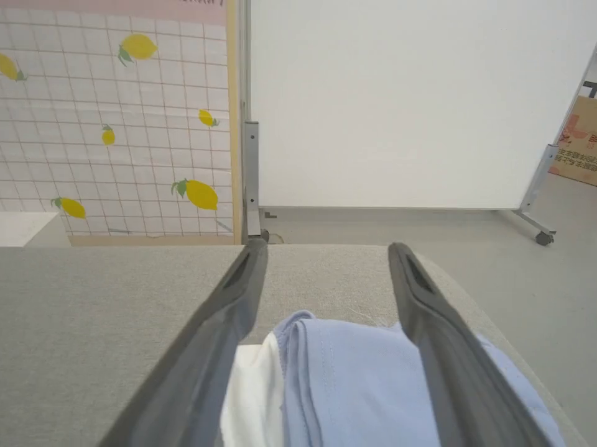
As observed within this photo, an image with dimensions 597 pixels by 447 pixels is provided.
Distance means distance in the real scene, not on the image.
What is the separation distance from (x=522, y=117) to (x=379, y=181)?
0.54 m

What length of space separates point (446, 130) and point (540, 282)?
612 mm

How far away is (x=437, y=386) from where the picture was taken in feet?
0.22

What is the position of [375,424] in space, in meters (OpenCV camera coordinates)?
(0.047, 0.123, 0.184)

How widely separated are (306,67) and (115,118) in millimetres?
509

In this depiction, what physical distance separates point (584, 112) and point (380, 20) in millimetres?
1691

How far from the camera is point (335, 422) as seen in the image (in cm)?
18.1

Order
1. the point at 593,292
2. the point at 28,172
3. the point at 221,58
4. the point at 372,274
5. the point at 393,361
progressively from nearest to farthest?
the point at 393,361 < the point at 372,274 < the point at 221,58 < the point at 28,172 < the point at 593,292

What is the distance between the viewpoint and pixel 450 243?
1.17 meters

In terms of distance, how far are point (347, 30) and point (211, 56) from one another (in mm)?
388

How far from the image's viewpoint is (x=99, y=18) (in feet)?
2.11

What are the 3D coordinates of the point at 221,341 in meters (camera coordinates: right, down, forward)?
(-0.017, 0.027, 0.072)

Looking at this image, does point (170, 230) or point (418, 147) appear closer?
point (170, 230)

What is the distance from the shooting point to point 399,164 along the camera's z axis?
1.05 m

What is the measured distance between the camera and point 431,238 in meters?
1.19

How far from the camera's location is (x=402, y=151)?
1029 millimetres

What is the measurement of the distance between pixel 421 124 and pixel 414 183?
212mm

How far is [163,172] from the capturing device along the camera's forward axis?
0.83 meters

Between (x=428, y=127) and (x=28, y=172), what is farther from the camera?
(x=428, y=127)

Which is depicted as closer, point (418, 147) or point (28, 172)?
point (28, 172)

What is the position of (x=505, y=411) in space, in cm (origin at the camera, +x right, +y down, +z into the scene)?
(3.7, 3.4, 5.2)

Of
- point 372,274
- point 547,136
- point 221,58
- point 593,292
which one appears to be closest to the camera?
point 372,274

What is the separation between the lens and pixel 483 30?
0.87 meters
